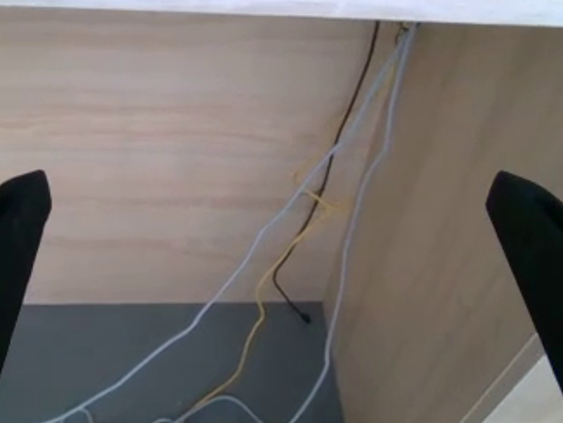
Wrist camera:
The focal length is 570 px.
Question: How far from the camera would you say the point at x=234, y=165 is? Roughly is fine. Spell it out.
Answer: one thousand one hundred eight millimetres

Question: What's the 3D distance the point at x=73, y=208 to the point at x=58, y=35? Roughly is fine. Spell it out.
Answer: three hundred eighty-five millimetres

Question: Can you measure the point at x=409, y=262 to the point at x=61, y=132? Roughly is fine. Spell it out.
Answer: six hundred thirty-six millimetres

Question: Is the gap between the camera and the point at x=409, y=262 smaller than 600 millimetres?
Answer: no

Question: Would you say the point at x=293, y=328 or the point at x=58, y=35 is farther from the camera?
Answer: the point at x=293, y=328

Question: Figure out whether the point at x=59, y=231 or the point at x=61, y=132 is nearer the camera.
Answer: the point at x=61, y=132

Question: Please tell me the depth of the point at x=73, y=208 as seen from the camera. Roughly is fine. Spell it out.
Answer: one thousand one hundred forty-two millimetres

